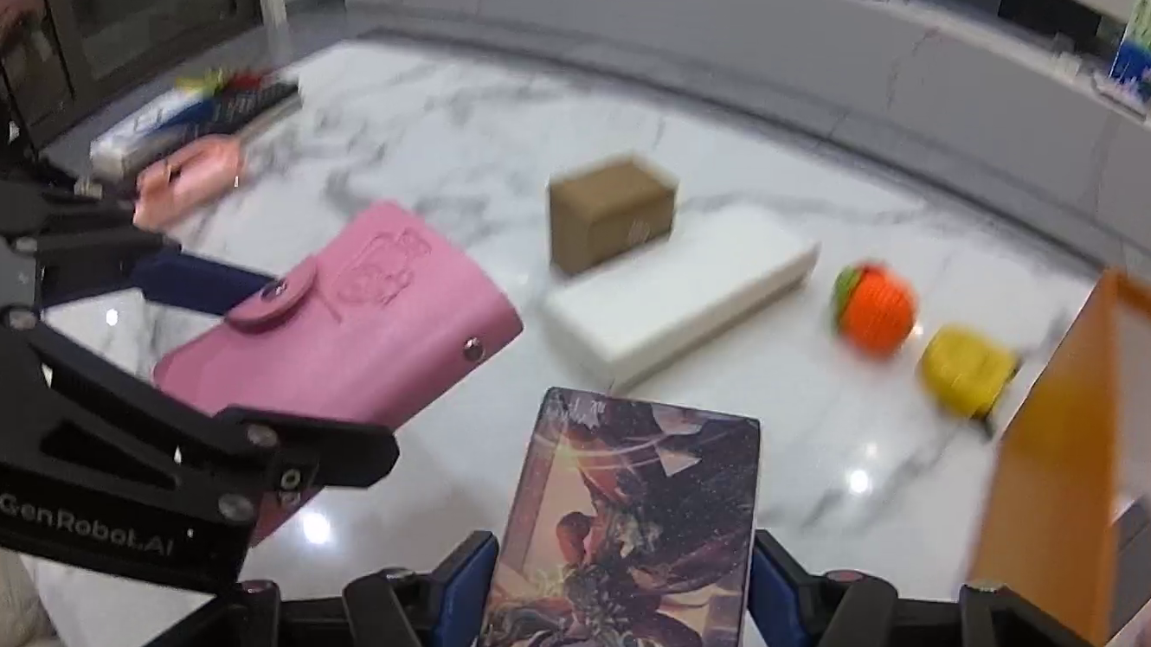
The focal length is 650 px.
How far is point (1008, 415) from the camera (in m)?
0.313
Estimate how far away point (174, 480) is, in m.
0.097
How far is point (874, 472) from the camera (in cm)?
29.8
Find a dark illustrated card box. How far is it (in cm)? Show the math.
Position in the image: (623, 551)
Edge pixels: (500, 552), (746, 591)
Apparent size = √((746 − 500)² + (591 − 552)²) = 249 px
Real size ≈ 4.8 cm
Distance from the camera = focal length × real size ÷ apparent size = 650 × 4.8 ÷ 249 = 12.5 cm
